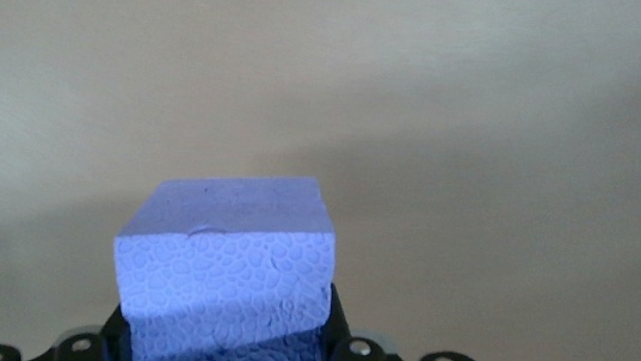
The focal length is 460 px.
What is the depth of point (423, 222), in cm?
34.2
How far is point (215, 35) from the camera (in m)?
0.318
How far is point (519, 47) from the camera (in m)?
0.342
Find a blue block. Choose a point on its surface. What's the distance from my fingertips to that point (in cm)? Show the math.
Where the fingertips would meet: pixel (233, 318), depth ≈ 16.4 cm
Blue block: pixel (226, 258), depth ≈ 12.3 cm
Forward = object depth - fingertip depth = 12.3 - 16.4 = -4.1 cm
Right of the fingertips ≈ 0.1 cm
Down from the fingertips ≈ -3.2 cm
Distance = √(forward² + right² + down²) = √((-4.1)² + 0.1² + (-3.2)²) = 5.2 cm
